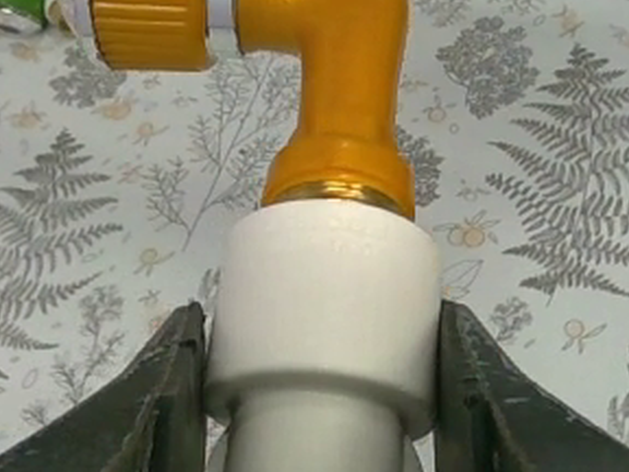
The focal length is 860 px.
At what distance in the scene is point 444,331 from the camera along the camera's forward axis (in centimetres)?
13.3

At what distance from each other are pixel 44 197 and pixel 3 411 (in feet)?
0.42

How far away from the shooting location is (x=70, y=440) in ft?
0.30

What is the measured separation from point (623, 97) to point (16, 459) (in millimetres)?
415

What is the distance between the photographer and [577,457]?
83 mm

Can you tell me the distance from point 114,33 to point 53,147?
0.35 meters

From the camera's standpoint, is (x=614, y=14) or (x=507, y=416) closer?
(x=507, y=416)

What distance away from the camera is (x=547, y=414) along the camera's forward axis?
0.10 m

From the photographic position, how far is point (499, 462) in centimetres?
8.6

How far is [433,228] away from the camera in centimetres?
42.1

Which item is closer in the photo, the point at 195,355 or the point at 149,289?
the point at 195,355

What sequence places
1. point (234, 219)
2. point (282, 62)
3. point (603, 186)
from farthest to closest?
1. point (282, 62)
2. point (234, 219)
3. point (603, 186)

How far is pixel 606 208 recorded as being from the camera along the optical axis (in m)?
0.41

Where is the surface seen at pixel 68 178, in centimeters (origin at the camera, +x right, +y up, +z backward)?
(-13.9, 3.3, -48.8)

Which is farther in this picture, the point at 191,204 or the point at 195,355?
the point at 191,204

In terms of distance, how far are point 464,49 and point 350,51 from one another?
33.4cm

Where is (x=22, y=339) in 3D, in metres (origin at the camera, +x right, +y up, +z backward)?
(-0.146, -0.052, -0.434)

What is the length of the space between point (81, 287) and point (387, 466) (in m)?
0.35

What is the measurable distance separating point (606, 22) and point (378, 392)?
16.07 inches

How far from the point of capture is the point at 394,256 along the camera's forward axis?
130 mm

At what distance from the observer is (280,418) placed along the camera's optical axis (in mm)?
119

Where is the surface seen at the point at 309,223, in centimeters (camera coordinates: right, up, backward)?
(-0.1, 0.2, -13.1)

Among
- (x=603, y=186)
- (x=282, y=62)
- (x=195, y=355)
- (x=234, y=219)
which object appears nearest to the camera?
(x=195, y=355)
